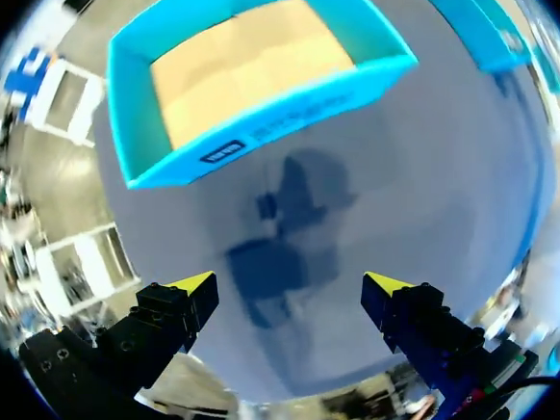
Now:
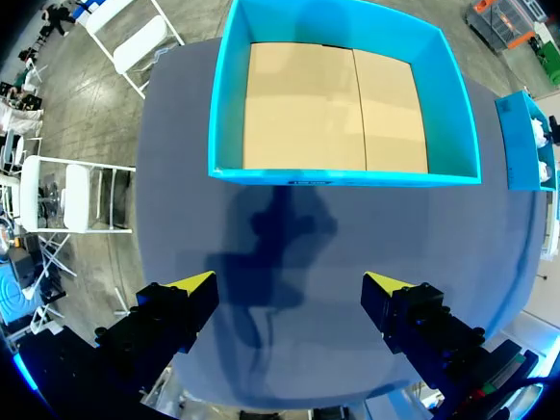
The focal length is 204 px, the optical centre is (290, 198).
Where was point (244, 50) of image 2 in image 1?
[144, 74]
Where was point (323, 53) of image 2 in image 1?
[212, 34]
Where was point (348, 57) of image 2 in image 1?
[236, 24]
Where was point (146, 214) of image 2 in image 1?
[133, 247]
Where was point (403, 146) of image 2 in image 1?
[325, 71]
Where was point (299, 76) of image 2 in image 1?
[197, 66]
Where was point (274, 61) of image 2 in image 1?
[173, 66]
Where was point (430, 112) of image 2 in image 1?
[338, 26]
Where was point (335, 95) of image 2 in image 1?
[234, 63]
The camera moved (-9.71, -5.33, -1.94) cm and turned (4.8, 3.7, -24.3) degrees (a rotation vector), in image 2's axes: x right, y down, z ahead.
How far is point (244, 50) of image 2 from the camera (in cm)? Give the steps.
Same point in image 1: (144, 74)
Lens distortion: too large to triangulate
Estimated depth ≈ 27.7 cm
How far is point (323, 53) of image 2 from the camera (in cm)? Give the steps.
Same point in image 1: (212, 34)
Lens distortion: too large to triangulate
Estimated depth ≈ 32.6 cm
